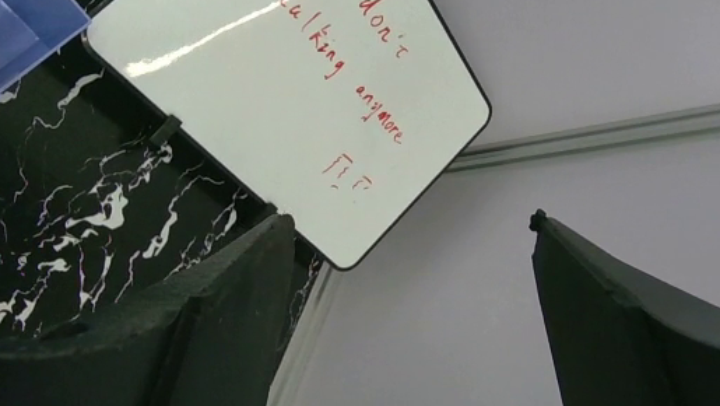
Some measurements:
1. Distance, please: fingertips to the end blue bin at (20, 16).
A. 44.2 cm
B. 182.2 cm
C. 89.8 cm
A
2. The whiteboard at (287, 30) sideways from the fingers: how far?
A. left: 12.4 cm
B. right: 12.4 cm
A
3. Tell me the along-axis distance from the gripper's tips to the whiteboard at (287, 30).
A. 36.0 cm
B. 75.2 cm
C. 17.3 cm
A
